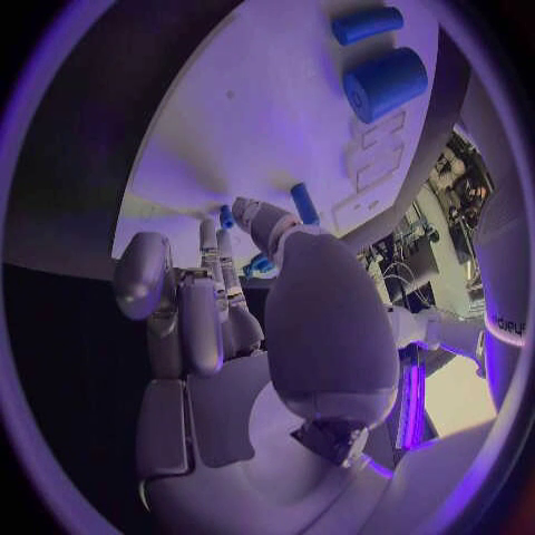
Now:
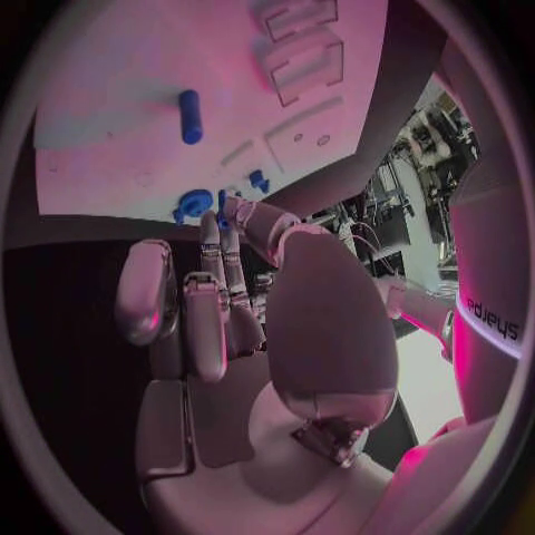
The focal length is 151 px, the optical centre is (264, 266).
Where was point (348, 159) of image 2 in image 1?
[387, 212]
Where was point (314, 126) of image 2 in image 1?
[370, 196]
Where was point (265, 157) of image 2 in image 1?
[329, 223]
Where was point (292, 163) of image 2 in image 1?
[346, 224]
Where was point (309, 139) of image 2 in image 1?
[364, 206]
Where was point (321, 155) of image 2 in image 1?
[368, 215]
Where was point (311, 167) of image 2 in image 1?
[358, 224]
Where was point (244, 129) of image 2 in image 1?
[322, 205]
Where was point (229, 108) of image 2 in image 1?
[317, 190]
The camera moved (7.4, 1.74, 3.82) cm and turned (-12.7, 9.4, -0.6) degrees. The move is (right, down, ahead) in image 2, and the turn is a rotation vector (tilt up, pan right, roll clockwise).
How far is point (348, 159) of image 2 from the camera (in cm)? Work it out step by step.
In image 1: (387, 212)
Lens distortion: too large to triangulate
Depth by eye ≈ 28.5 cm
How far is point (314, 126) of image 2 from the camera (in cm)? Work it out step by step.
In image 1: (370, 196)
Lens distortion: too large to triangulate
Depth by eye ≈ 16.7 cm
